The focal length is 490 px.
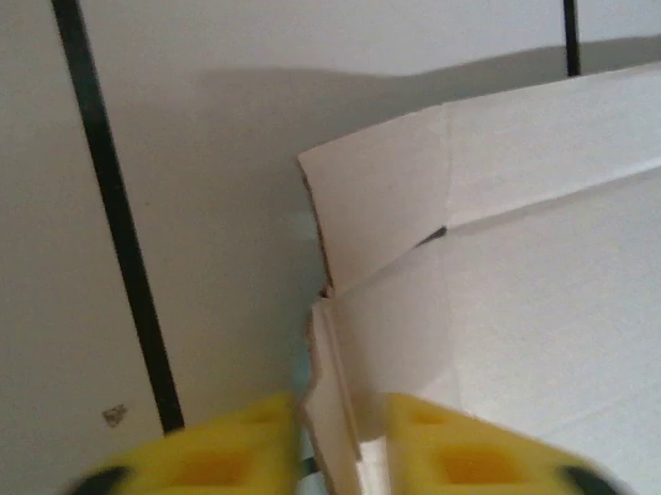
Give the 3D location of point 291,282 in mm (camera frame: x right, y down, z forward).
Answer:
(-7, 7, 94)

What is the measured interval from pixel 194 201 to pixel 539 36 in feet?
0.266

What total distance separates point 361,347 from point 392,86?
5.1cm

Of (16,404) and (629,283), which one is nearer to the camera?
(16,404)

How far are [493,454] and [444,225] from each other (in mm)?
45

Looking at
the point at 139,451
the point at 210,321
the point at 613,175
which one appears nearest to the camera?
the point at 139,451

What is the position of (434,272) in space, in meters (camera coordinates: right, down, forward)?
(0.022, 0.005, 0.101)

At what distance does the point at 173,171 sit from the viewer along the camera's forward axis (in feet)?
0.274

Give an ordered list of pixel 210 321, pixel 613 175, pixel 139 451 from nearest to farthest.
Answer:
pixel 139 451, pixel 210 321, pixel 613 175

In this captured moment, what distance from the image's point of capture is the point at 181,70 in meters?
0.081

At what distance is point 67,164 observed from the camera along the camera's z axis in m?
0.078

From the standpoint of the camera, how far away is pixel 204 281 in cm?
8.8

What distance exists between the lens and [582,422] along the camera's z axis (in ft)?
0.419

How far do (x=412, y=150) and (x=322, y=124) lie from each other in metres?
0.017

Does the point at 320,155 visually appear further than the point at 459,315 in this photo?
No

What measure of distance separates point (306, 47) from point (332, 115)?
0.51 inches

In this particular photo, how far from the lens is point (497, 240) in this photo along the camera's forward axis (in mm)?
108

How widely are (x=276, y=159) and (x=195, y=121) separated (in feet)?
0.051

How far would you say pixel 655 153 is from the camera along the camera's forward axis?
0.396ft

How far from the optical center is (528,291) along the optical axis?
11.3cm

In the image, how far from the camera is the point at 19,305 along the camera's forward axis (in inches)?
3.11

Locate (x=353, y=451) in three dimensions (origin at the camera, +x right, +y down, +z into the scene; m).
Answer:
(0.004, 0.039, 0.094)

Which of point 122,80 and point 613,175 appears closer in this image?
point 122,80
